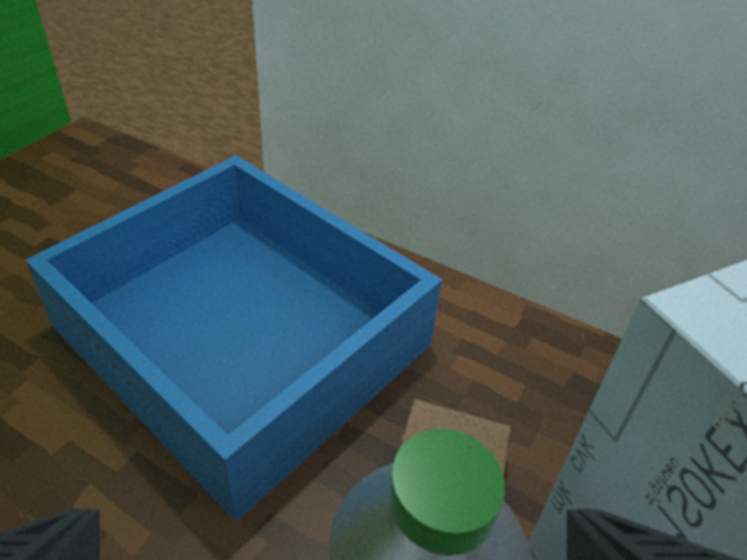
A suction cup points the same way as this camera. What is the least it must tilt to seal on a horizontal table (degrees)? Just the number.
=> 46
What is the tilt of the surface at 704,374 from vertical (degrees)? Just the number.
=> 0
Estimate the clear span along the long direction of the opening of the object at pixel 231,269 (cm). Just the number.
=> 16.6
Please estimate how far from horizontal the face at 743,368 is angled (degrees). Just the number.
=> 0
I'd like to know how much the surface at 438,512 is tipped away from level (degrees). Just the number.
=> 0
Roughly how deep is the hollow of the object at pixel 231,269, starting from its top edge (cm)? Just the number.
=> 4.8
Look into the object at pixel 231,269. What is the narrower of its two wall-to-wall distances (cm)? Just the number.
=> 14.0
